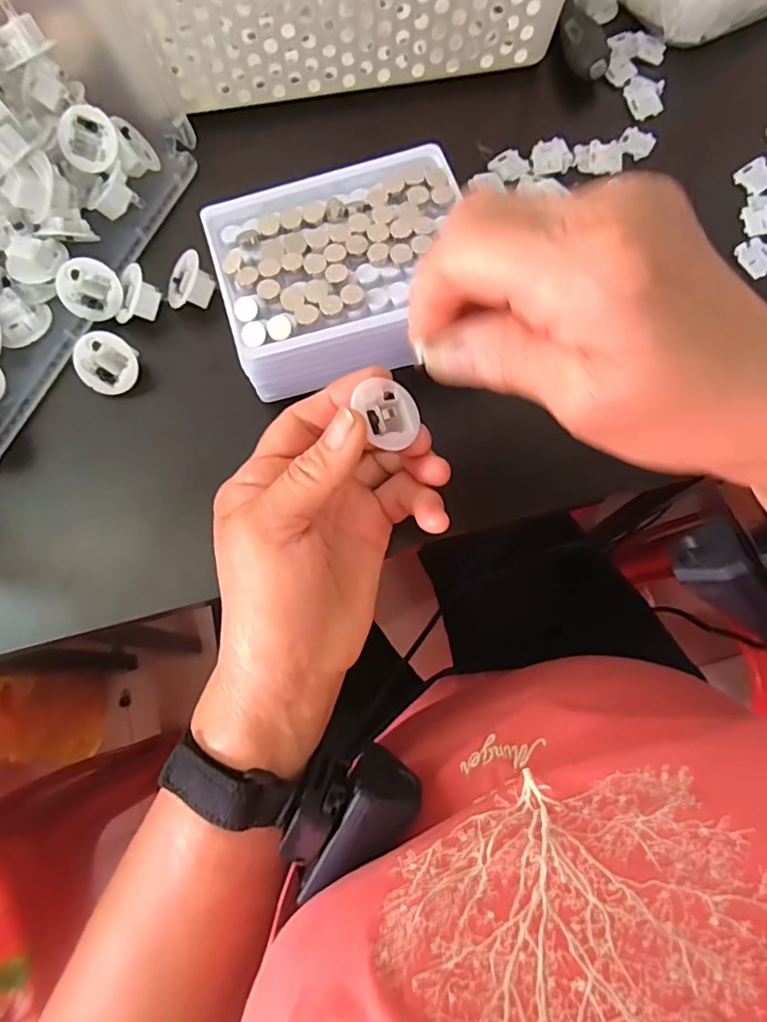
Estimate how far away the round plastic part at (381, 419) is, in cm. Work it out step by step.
Opposite edges: (369, 378), (406, 449)
Actual span: about 3.6 cm
Apparent span = sqrt((406 - 369)^2 + (449 - 378)^2) = 80 px
Focal length: about 560 px
Distance = focal length * actual span / apparent span = 560 * 3.6 / 80 = 25.2 cm
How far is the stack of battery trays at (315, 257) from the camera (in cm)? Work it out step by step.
Opposite edges: (214, 264), (460, 193)
Actual span: about 13.6 cm
Apparent span = sqrt((460 - 214)^2 + (264 - 193)^2) = 256 px
Distance = focal length * actual span / apparent span = 560 * 13.6 / 256 = 29.8 cm
